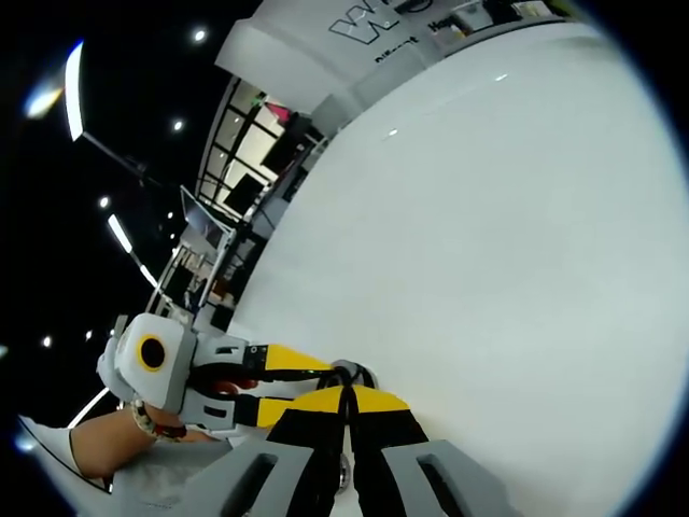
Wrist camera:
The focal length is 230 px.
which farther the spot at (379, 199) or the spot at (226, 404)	The spot at (379, 199).
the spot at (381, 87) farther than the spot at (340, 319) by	59 cm.
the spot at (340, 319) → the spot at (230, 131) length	406 cm.
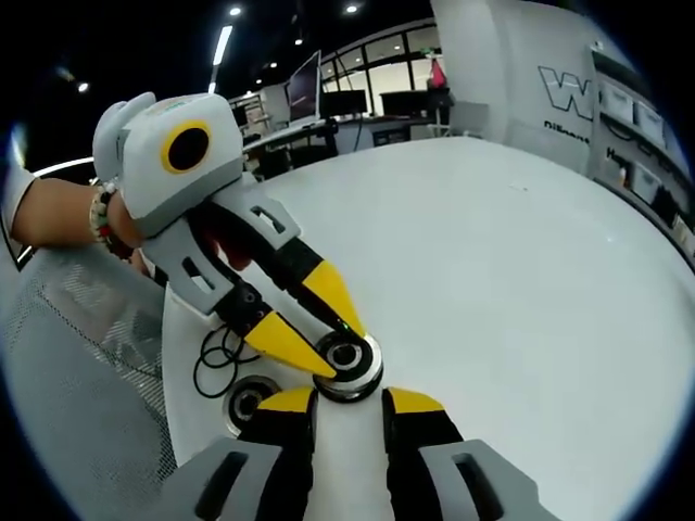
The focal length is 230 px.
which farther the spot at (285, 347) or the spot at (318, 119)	The spot at (318, 119).
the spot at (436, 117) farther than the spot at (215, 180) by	170 cm.
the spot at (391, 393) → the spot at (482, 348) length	7 cm.
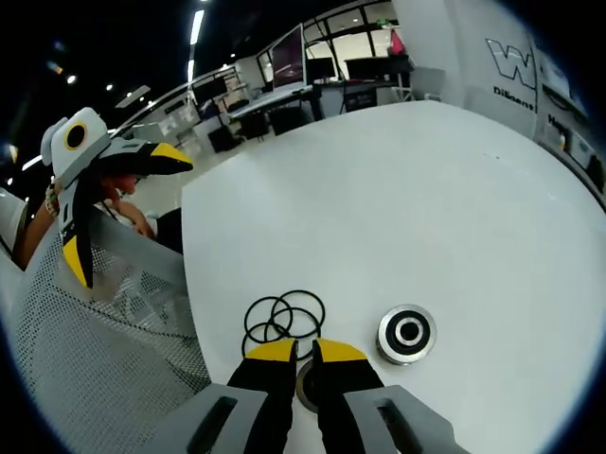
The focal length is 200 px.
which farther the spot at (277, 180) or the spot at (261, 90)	The spot at (261, 90).
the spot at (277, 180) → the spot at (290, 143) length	18 cm.
